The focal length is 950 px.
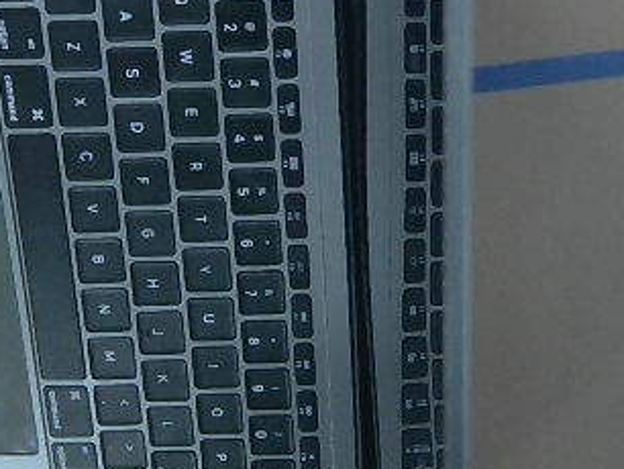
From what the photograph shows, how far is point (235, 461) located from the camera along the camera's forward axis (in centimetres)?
33.1

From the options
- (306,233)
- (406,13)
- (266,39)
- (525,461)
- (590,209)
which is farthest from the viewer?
(525,461)

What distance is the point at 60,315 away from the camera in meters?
0.317

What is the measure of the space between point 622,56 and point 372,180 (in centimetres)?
11.5

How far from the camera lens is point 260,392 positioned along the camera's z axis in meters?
0.321

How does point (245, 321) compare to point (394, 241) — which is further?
point (245, 321)

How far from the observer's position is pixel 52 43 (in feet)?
0.929

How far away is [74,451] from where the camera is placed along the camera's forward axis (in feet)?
1.103

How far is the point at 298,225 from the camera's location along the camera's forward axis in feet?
0.976

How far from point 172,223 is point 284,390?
0.068 meters

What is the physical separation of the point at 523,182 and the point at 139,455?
166mm

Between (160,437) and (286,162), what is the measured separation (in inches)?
4.22

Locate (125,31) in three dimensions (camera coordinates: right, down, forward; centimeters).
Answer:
(-5.5, -6.0, 28.0)

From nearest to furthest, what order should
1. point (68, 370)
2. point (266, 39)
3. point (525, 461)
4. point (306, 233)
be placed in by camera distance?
point (266, 39) < point (306, 233) < point (68, 370) < point (525, 461)

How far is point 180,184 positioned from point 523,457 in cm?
19.1

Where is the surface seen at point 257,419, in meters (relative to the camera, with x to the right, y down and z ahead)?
(-0.018, 0.061, 0.325)

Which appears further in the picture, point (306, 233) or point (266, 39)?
point (306, 233)

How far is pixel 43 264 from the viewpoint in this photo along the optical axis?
0.311 m

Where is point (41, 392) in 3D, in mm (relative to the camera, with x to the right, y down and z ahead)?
(-89, 52, 329)

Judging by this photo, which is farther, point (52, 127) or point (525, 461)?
point (525, 461)

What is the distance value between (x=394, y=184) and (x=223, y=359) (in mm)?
88

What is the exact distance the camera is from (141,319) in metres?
0.314

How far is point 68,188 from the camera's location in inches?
11.80
